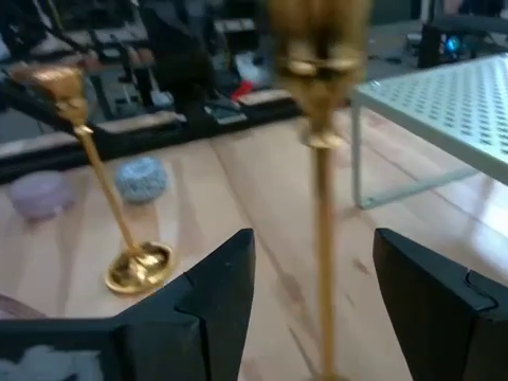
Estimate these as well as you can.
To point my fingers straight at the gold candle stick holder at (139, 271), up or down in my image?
down

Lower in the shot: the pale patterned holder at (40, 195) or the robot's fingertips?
the robot's fingertips

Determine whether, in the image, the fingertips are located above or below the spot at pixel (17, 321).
above

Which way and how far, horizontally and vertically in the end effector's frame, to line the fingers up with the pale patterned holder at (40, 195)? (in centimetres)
30.8 to the left; 9.4 down

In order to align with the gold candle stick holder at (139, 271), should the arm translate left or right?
left

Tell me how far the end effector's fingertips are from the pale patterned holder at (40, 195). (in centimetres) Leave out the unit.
42.7

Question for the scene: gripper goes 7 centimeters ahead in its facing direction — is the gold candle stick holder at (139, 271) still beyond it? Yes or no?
yes

